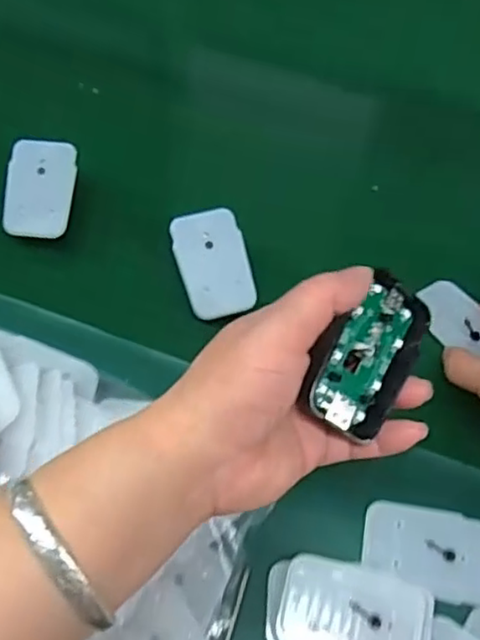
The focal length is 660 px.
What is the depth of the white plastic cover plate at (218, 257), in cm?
43.1
